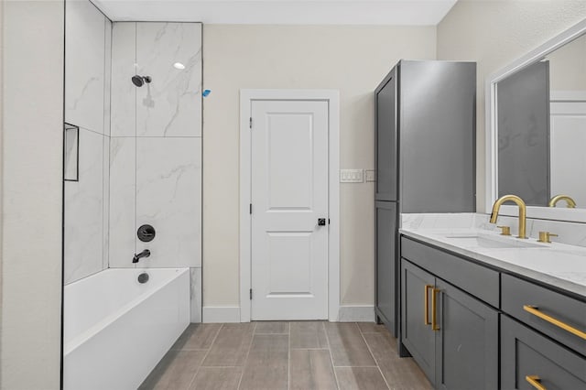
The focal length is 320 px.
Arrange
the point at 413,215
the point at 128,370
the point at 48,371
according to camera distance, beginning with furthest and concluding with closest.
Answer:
the point at 413,215
the point at 128,370
the point at 48,371

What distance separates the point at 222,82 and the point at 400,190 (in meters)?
1.80

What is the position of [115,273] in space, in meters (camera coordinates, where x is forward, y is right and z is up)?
(2.78, -1.52, -0.67)

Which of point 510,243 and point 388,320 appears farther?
point 388,320

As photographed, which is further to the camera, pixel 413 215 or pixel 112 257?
pixel 112 257

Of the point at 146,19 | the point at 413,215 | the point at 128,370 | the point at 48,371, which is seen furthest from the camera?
the point at 146,19

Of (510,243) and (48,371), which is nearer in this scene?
(48,371)

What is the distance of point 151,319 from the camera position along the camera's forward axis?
2.00 meters

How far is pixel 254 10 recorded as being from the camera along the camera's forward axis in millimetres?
2688

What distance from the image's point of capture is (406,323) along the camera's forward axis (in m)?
2.12

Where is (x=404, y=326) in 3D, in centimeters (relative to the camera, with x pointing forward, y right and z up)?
(216, 74, -87)

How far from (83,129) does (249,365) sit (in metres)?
2.13

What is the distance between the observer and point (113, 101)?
285cm

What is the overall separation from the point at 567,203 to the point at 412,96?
1.12 meters

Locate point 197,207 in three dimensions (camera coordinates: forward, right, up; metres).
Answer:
(2.86, -0.84, -0.11)

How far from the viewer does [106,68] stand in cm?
279

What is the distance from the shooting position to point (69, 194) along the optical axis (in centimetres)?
234

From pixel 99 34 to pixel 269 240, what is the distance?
7.30 feet

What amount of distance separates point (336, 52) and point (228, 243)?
1.96 m

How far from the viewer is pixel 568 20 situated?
62.3 inches

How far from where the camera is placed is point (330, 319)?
288 centimetres

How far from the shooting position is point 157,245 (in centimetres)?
286

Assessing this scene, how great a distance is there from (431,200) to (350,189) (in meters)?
0.79
